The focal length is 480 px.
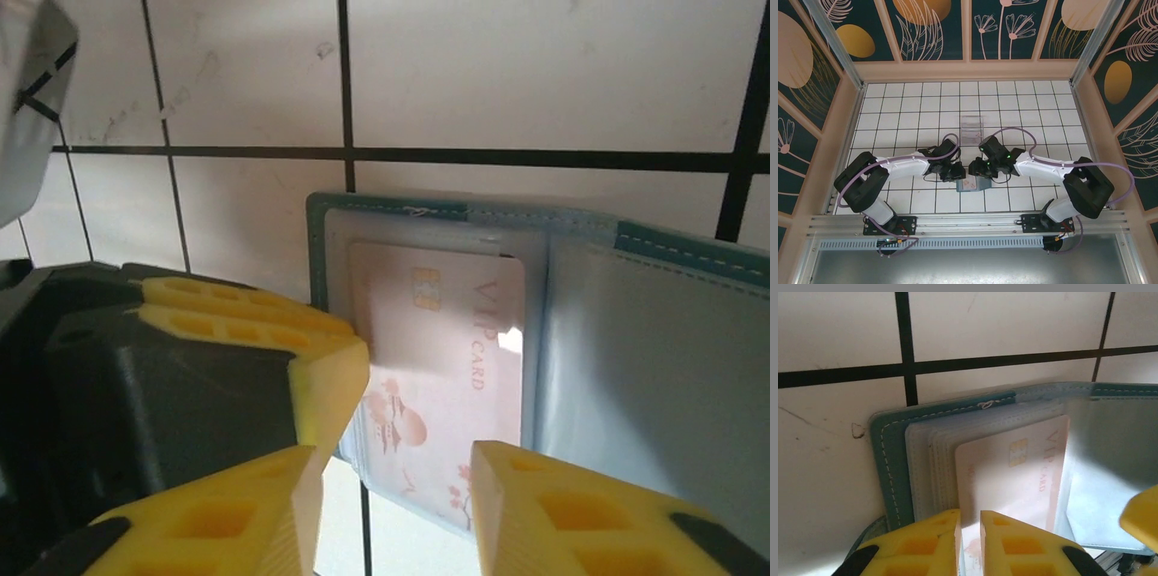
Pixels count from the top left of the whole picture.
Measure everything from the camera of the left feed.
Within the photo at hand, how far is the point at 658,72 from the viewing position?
96 mm

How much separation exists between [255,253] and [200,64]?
0.072m

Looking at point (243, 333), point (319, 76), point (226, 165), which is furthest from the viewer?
point (226, 165)

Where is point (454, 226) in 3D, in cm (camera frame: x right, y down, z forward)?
(1.8, -1.7, 12.4)

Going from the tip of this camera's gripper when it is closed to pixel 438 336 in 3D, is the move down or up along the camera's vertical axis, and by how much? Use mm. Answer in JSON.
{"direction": "up", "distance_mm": 22}

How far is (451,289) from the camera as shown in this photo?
0.418ft

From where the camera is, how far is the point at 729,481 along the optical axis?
0.328 ft

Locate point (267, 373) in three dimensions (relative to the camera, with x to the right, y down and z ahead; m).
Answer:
(-0.026, 0.018, 0.104)

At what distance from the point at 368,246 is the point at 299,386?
0.051 m

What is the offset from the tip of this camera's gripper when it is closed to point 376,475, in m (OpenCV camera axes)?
(-0.005, 0.030, 0.075)

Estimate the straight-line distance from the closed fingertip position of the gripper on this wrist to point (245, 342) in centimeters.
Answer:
4.5

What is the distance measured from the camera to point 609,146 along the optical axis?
0.344 ft

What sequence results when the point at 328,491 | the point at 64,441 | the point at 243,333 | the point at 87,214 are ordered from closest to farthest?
1. the point at 64,441
2. the point at 243,333
3. the point at 328,491
4. the point at 87,214

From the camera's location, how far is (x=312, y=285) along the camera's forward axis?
6.63 inches

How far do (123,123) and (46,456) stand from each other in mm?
174

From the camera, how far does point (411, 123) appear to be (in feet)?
0.432

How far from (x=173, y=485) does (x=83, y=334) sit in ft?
0.121

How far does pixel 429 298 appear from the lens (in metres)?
0.133

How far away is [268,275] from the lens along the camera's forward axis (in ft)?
0.615

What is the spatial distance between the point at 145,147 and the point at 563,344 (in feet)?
0.641

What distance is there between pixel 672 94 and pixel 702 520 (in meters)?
0.080

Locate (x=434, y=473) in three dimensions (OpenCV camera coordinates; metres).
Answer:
(0.016, 0.057, 0.150)

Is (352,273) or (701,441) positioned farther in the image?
(352,273)

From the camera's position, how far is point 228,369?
10.0cm

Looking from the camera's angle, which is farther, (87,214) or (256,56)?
(87,214)

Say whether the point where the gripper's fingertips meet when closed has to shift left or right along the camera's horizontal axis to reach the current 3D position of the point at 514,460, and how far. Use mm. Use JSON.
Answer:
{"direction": "right", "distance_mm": 20}

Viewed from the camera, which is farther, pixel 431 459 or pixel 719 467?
pixel 431 459
